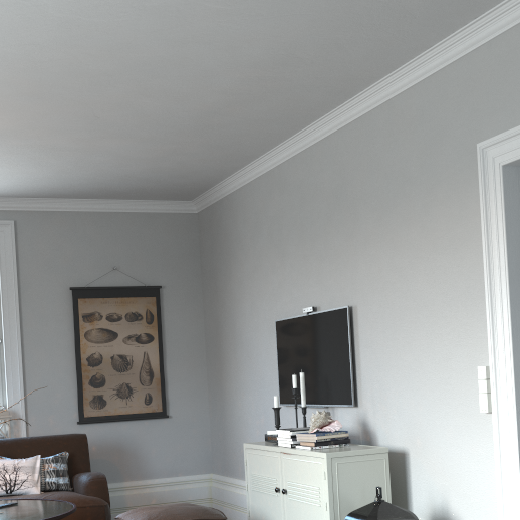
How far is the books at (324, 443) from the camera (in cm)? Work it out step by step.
Edges: (298, 445), (350, 442)
Actual size ≈ 29.8 cm
Size in pixels = √((350 − 298)² + (445 − 442)²) = 52 px
Focal length ≈ 890 px
Depth = focal length × actual size ÷ size in pixels = 890 × 29.8 ÷ 52 = 510.0 cm
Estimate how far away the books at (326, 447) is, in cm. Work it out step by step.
Edges: (295, 447), (348, 446)
Actual size ≈ 30.7 cm
Size in pixels = √((348 − 295)² + (447 − 446)²) = 53 px
Depth = focal length × actual size ÷ size in pixels = 890 × 30.7 ÷ 53 = 515.5 cm
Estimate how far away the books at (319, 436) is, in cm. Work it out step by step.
Edges: (296, 436), (348, 436)
Actual size ≈ 29.8 cm
Size in pixels = 348 − 296 = 52 px
Depth = focal length × actual size ÷ size in pixels = 890 × 29.8 ÷ 52 = 510.0 cm
